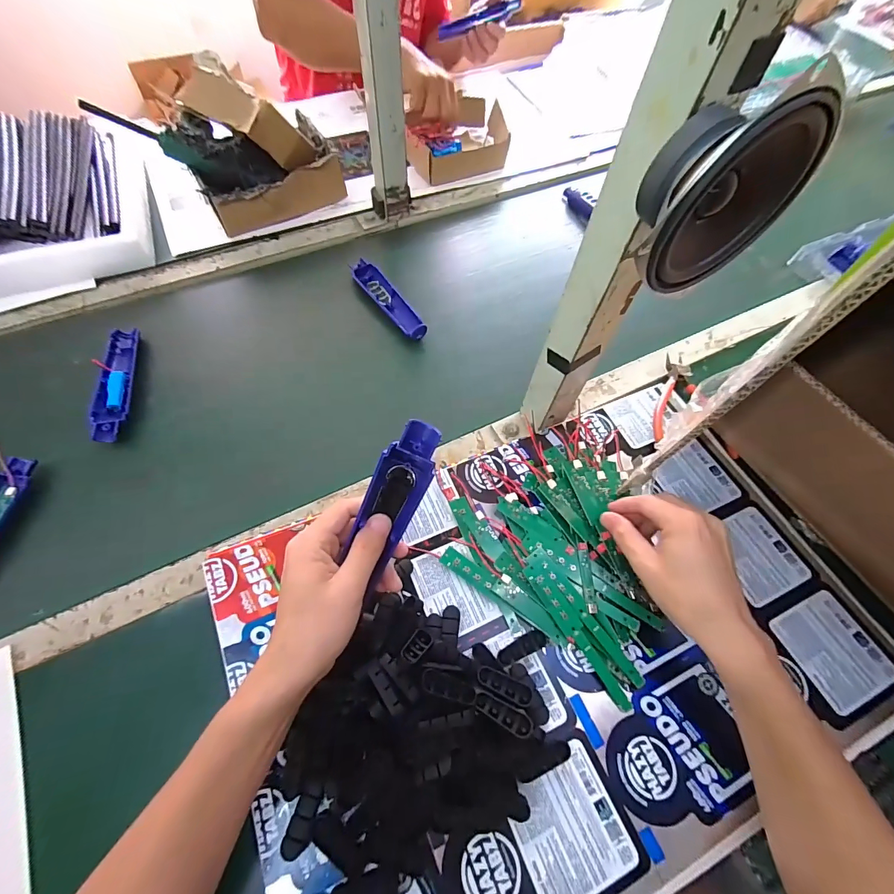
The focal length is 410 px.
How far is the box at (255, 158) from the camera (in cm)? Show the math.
Edge pixels: (196, 62), (307, 214)
True span: about 29.0 cm
Span in the image = sqrt((307 - 196)^2 + (214 - 62)^2) = 188 px
Depth = focal length * true span / span in the image = 410 * 29.0 / 188 = 63.2 cm
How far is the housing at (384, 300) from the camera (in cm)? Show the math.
Edge pixels: (355, 263), (423, 338)
True span: about 14.3 cm
Span in the image = sqrt((423 - 355)^2 + (338 - 263)^2) = 101 px
Depth = focal length * true span / span in the image = 410 * 14.3 / 101 = 58.0 cm
